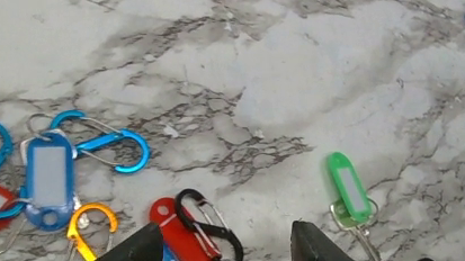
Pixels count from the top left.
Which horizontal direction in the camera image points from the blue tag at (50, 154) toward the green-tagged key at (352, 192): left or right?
right
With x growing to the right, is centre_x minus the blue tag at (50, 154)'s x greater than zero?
yes
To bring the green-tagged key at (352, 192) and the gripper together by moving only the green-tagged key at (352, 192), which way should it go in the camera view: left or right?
left
